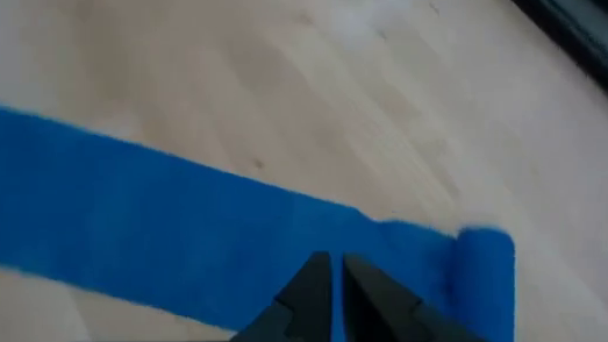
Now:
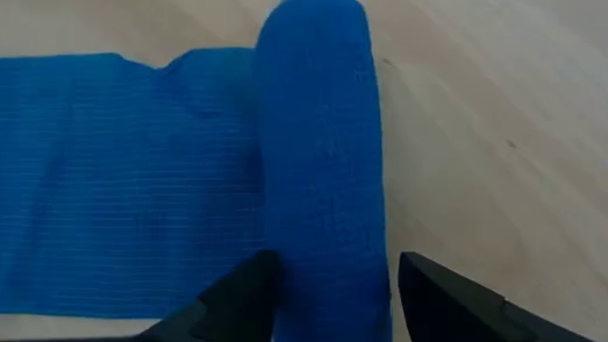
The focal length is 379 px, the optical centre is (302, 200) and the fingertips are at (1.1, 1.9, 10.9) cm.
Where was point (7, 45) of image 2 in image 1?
[289, 183]
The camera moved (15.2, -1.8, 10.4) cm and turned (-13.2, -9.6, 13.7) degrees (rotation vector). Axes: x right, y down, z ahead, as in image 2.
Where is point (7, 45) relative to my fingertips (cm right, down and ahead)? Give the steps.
Same point in image 1: (289, 183)
Lens distortion: small
Without the rotation = (289, 183) rotated by (13.2, 9.6, -13.7) degrees = (339, 89)
Disparity in x = 339 - 7 = 332 px
Pixels from centre = 339 - 302 = 37 px
Depth = (focal length * move right - pixels from centre * move ahead) / disparity = (379 * 15.2 - 37 * 10.4) / 332 = (5760.8 - 384.8) / 332 = 5376 / 332 = 16.2 cm
Right of the camera ≈ -12.8 cm
Down from the camera ≈ -6.7 cm
Offset = (right, down, depth) - fingertips = (-12.8, -6.7, 16.2) - (1.1, 1.9, 10.9) = (-13.9, -8.6, 5.3) cm
Would closing now pinch that exact spot? no
